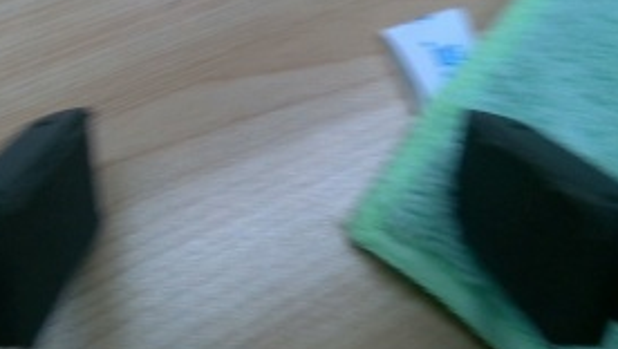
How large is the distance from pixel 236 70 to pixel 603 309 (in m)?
0.09

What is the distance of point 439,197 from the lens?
0.10 meters

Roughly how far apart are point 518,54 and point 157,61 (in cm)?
8.9

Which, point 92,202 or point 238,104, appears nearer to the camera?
point 92,202

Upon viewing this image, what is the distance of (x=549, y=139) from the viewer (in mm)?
83

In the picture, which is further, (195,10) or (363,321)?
(195,10)

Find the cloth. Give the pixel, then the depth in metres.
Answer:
(596, 48), 0.130 metres

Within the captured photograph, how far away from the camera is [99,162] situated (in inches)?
4.04

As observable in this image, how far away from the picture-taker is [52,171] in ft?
0.23

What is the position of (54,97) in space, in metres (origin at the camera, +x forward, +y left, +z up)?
(0.107, 0.060, 0.018)

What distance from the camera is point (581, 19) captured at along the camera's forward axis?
13.3 centimetres

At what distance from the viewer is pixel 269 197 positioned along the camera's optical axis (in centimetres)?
10.5

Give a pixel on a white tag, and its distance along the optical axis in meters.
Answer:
(433,50), 0.126 meters

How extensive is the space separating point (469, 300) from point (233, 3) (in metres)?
0.09

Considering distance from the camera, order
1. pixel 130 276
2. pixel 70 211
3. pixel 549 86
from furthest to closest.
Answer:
pixel 549 86 > pixel 130 276 > pixel 70 211

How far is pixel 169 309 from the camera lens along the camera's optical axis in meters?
0.09

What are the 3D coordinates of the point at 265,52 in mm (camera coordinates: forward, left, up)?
(120, 11, 31)

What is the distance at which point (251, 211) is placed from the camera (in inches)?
4.07

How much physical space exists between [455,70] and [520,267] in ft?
0.20
